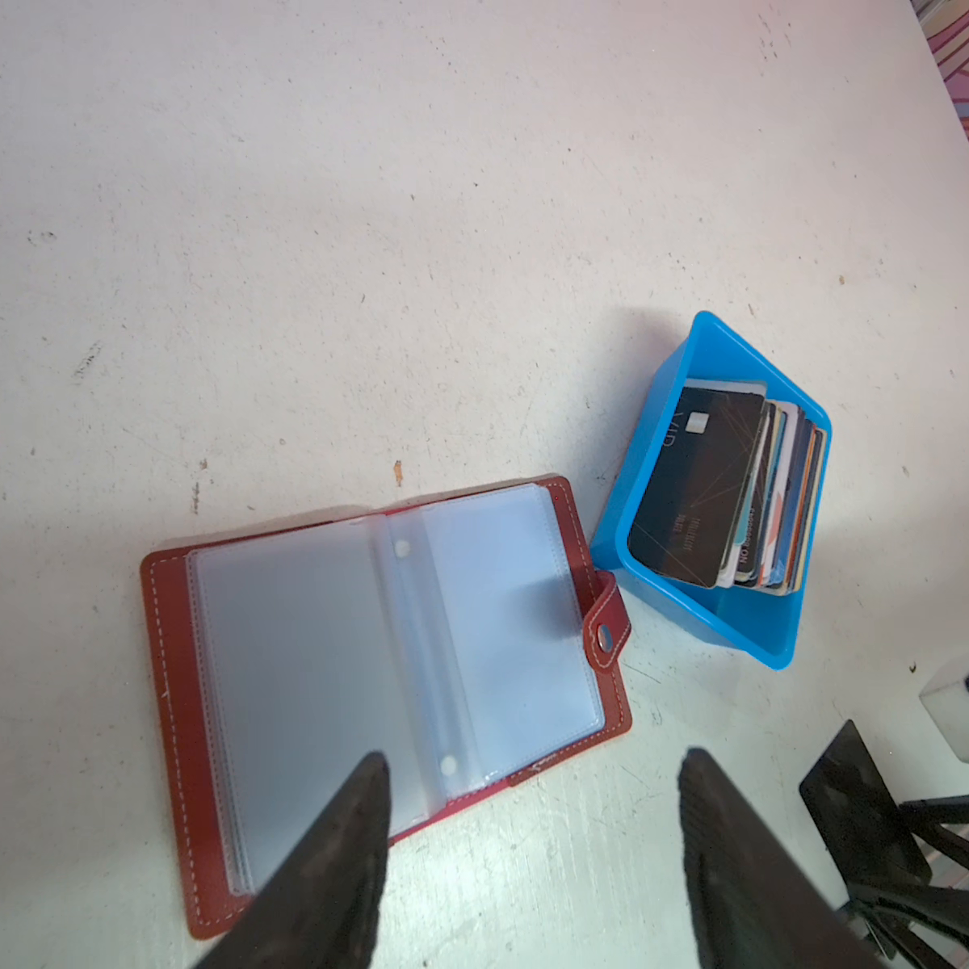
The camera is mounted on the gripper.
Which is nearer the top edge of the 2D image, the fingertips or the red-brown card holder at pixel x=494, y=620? the red-brown card holder at pixel x=494, y=620
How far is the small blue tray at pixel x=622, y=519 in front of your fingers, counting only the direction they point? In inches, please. 4.6
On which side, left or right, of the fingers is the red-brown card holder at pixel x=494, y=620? left
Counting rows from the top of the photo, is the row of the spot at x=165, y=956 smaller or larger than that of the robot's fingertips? larger
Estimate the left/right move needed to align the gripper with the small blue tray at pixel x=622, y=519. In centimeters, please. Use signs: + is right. 3.5
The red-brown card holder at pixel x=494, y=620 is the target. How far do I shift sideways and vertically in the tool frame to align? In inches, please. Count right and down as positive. [-0.6, 2.0]
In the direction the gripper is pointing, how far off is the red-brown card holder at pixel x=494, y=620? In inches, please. 4.0
